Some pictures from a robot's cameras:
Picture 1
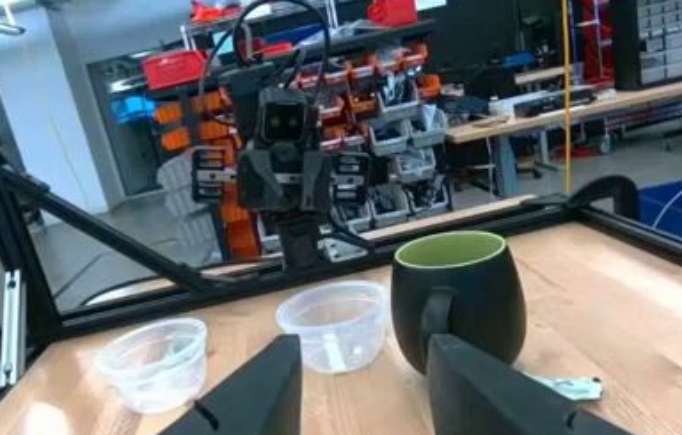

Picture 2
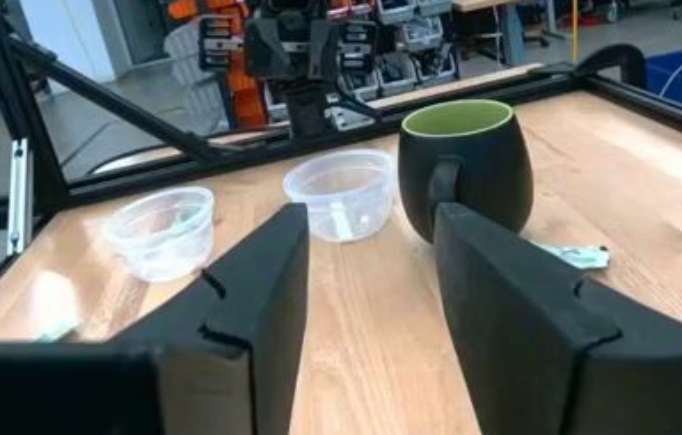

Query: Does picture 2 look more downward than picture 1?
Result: yes
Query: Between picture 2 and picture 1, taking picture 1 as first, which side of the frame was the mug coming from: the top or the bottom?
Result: the bottom
